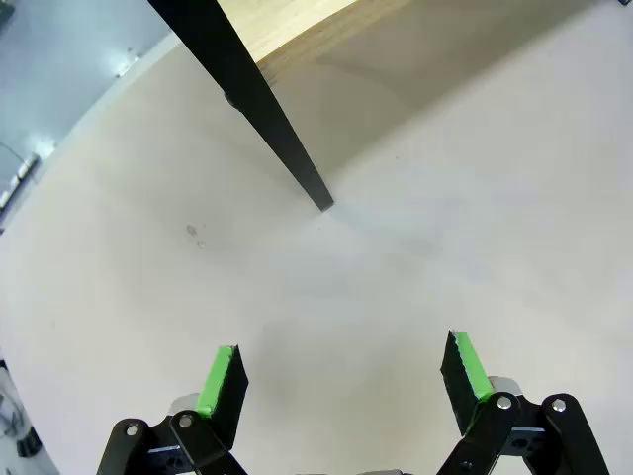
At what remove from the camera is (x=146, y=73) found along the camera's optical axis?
0.949ft

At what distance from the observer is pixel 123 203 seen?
0.901ft

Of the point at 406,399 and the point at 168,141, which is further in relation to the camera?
the point at 168,141

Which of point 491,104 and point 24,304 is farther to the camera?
point 24,304

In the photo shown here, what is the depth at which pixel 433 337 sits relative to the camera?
0.225 meters

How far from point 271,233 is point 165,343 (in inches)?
4.75

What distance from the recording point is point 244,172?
0.260 m

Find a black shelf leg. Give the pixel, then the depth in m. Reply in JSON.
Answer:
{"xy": [268, 119], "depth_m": 0.111}

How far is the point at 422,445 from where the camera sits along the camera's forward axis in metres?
0.217

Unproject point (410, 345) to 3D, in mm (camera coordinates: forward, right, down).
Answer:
(227, 63, 69)

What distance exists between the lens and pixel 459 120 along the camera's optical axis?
23.9cm

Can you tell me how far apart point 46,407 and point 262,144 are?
1.126ft

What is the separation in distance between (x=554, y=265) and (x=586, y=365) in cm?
8.3

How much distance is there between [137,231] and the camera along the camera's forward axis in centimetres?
26.9

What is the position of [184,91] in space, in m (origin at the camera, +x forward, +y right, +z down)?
(0.278, -0.115, -0.131)

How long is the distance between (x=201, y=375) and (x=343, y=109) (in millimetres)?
225

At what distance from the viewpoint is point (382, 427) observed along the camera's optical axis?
223 mm
